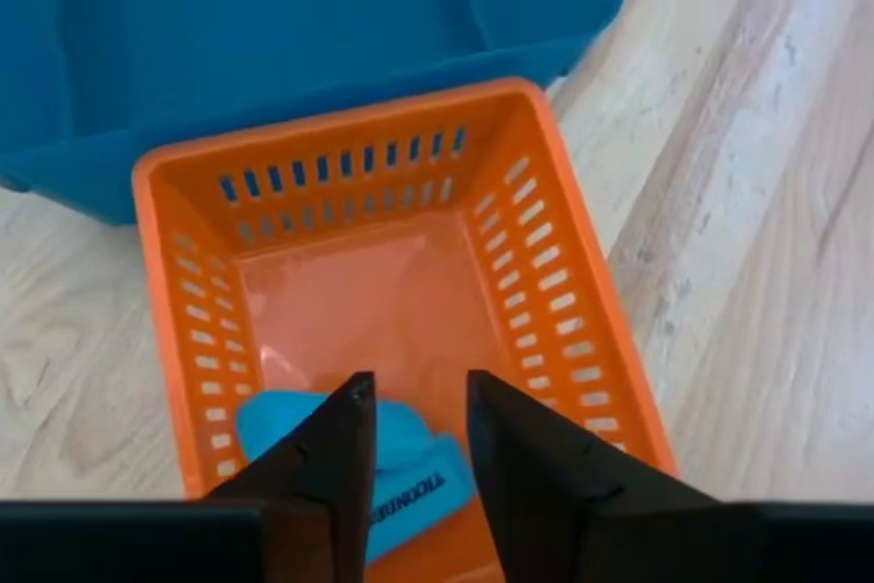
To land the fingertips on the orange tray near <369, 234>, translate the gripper 0.4 in to the left, 0.5 in up and 3.6 in forward.
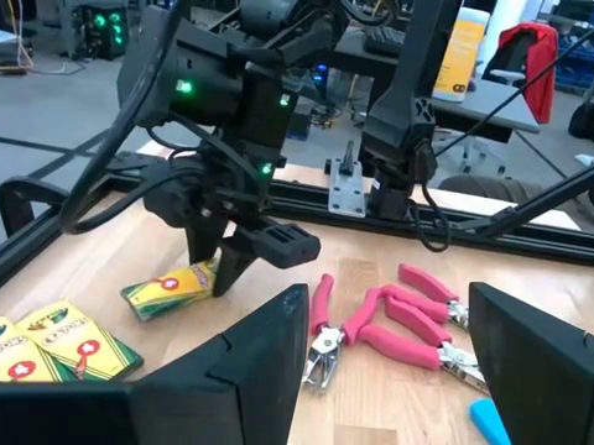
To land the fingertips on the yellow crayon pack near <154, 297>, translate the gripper 7.1 in to the left, 4.8 in down and 8.3 in forward.
